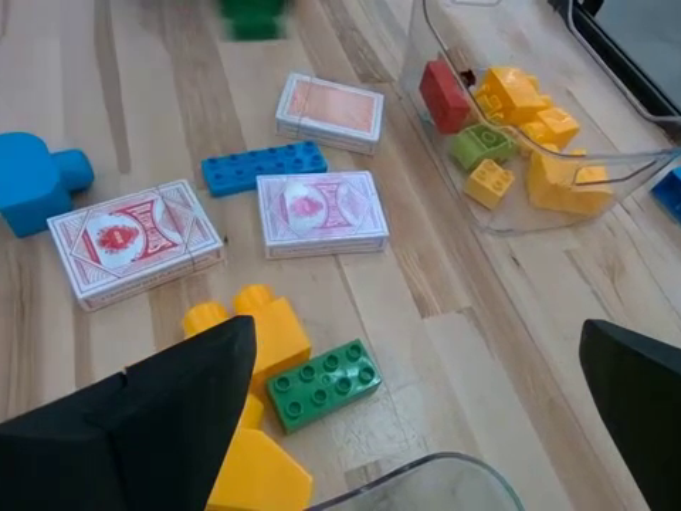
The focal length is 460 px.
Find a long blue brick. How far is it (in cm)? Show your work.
Location: (267, 168)
Edges: (203, 180), (322, 156)
Size in the image = √((322 − 203)² + (180 − 156)²) = 121 px
Physical size ≈ 9.7 cm
Distance from the camera = focal length × physical size ÷ size in the image = 460 × 9.7 ÷ 121 = 36.9 cm
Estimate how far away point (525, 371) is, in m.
0.334
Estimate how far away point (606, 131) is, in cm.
52.5
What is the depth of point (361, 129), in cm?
40.9
